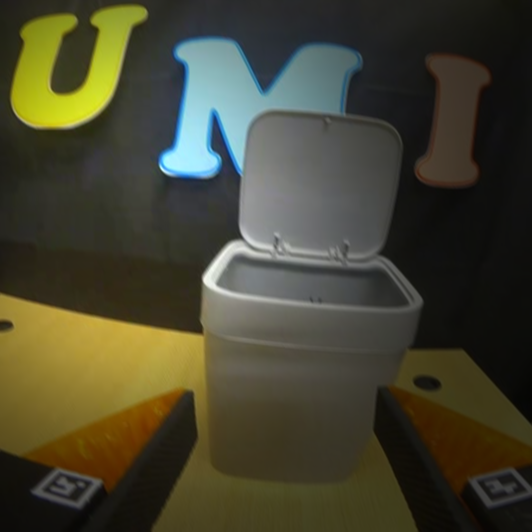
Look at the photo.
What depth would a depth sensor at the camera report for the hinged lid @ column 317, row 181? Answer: about 43.6 centimeters
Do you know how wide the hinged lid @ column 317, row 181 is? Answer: about 18.6 centimeters
